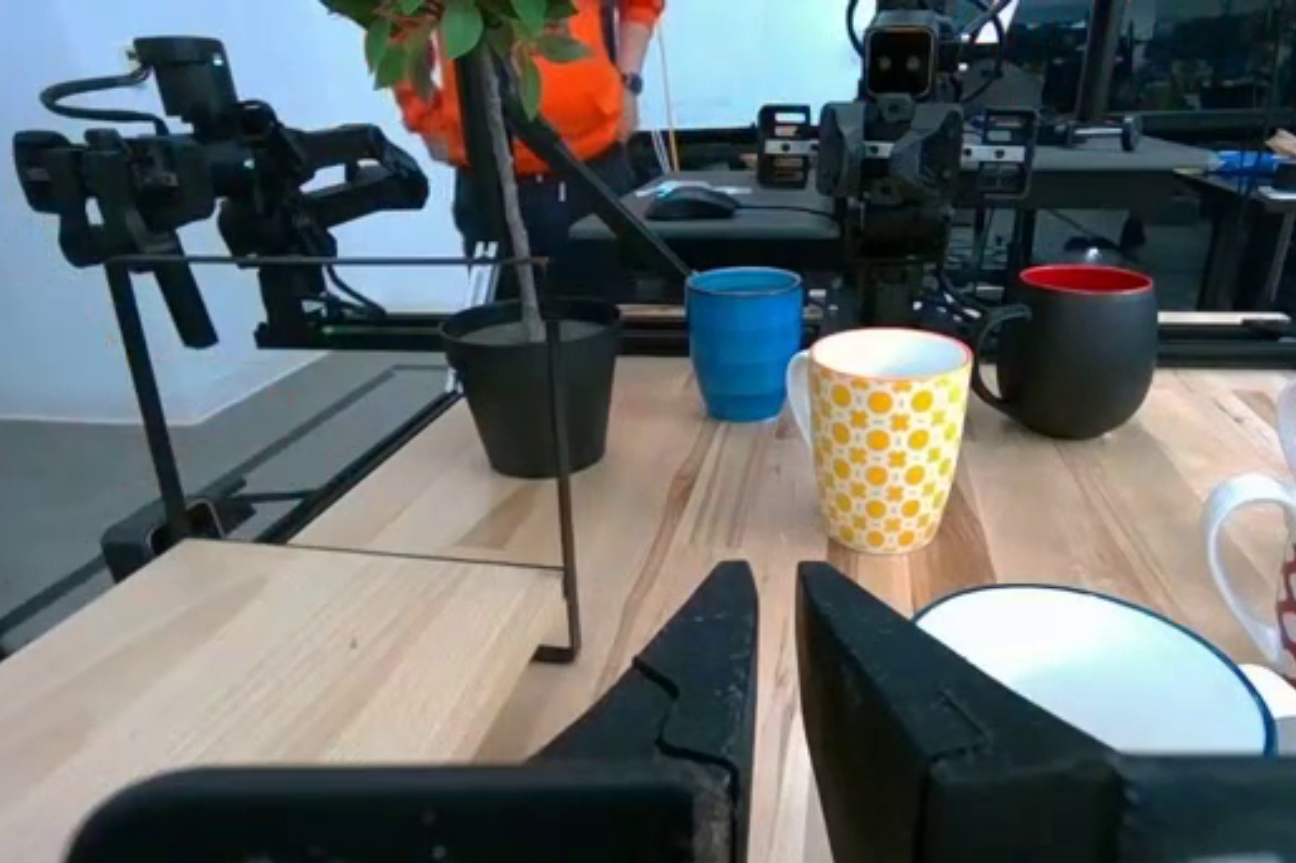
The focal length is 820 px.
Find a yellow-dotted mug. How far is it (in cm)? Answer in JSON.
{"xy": [877, 386], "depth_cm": 39.9}
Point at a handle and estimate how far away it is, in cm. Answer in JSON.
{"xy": [1251, 489], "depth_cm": 31.0}
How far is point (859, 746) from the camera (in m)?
0.077
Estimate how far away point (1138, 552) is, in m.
0.443
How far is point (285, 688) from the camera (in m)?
0.300
